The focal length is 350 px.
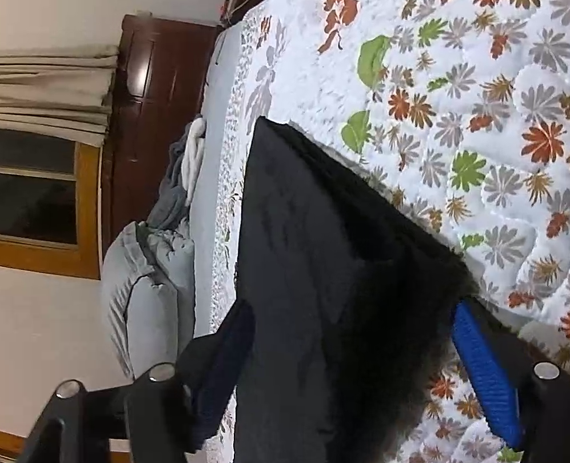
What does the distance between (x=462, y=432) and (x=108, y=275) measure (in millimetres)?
1654

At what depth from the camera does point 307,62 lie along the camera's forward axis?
27.5cm

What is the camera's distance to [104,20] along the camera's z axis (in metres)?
1.656

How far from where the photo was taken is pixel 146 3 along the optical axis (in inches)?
66.13

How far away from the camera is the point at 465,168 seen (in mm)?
122

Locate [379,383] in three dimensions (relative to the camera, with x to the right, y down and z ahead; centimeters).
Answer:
(4.5, 7.7, 16.2)

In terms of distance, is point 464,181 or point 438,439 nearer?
point 464,181

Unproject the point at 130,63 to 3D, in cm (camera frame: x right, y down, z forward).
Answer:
(-96.1, -95.3, 177.0)

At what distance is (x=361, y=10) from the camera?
195 mm

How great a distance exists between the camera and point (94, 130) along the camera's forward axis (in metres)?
1.807

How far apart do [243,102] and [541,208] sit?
0.575m

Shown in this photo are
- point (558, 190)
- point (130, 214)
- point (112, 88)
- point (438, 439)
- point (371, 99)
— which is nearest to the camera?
point (558, 190)

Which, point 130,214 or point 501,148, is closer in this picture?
point 501,148

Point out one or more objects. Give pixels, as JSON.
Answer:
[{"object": "pants", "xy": [329, 278]}, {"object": "curtained window", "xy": [20, 163]}]

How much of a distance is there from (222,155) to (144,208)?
1.531 meters

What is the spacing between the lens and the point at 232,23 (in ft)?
5.148

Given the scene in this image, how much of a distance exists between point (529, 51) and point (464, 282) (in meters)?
0.092

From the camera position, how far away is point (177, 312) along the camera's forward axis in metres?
1.491
